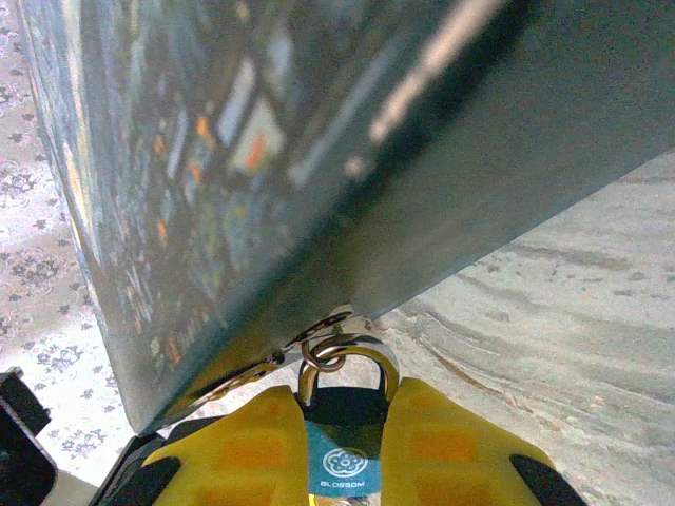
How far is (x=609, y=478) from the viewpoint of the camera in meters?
0.089

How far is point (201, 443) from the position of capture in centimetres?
6.8

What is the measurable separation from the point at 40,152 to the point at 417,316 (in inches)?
24.29

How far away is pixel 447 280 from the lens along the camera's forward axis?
0.112m

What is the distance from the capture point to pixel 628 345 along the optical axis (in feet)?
0.261

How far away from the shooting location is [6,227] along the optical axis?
51.7 centimetres

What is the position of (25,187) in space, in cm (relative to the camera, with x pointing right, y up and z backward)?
(-40.9, 8.7, -53.2)

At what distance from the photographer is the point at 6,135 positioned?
20.79 inches

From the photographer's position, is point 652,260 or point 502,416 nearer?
point 652,260

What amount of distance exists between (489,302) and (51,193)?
62.1 centimetres

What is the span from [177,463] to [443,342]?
3.11 inches

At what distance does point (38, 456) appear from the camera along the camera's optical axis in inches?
5.29

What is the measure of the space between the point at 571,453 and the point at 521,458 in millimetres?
45

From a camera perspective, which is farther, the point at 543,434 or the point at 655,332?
the point at 543,434

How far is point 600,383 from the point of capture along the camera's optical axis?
8.6cm

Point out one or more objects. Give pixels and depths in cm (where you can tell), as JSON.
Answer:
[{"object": "padlock", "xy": [347, 456], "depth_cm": 9.2}, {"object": "brass shackle", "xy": [348, 357]}, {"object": "large blue starry-print case", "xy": [265, 138]}]

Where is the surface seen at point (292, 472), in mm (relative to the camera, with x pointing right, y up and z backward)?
(-7, -32, -61)

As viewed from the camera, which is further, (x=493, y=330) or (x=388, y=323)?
(x=388, y=323)
